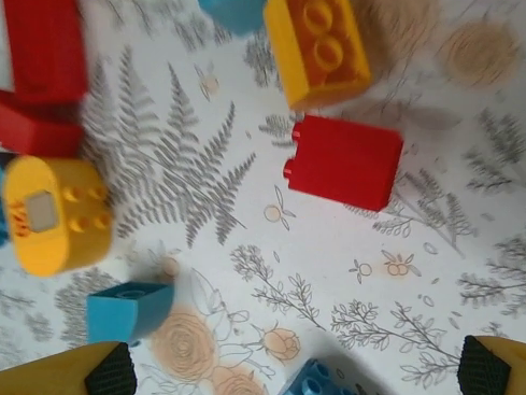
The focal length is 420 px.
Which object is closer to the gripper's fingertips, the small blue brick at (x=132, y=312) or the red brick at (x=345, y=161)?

red brick

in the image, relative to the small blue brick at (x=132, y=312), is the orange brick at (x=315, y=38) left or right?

right

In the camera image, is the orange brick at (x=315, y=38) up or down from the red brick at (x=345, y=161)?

up

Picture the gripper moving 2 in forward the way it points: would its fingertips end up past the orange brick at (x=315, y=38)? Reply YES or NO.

NO

